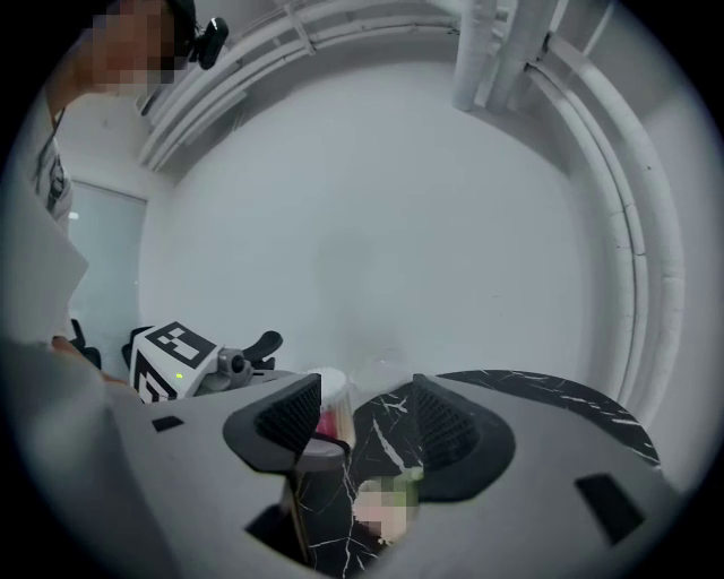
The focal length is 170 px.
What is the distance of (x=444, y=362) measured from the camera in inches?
26.21

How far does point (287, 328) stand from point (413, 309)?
0.603 m

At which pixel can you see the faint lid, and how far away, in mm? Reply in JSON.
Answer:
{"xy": [378, 370], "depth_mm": 721}

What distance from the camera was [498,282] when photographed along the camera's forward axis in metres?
0.609

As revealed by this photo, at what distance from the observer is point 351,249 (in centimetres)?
72.5

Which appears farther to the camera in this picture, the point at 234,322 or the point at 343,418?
the point at 234,322

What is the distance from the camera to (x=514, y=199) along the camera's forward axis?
1.875 feet

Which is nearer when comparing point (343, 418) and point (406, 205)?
point (343, 418)

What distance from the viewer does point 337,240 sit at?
736 mm

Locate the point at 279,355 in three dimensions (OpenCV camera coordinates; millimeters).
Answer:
(-448, 336, 819)

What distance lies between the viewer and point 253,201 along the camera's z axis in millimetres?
838

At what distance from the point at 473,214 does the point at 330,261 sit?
651mm

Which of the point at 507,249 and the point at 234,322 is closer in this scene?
the point at 507,249

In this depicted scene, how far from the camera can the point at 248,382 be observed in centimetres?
15.2

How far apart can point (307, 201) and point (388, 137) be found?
52.0cm

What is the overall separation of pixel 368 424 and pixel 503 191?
1.065 meters

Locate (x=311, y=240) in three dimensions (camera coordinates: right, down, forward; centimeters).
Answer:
(-24.9, -24.0, 76.1)

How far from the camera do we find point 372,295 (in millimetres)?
714
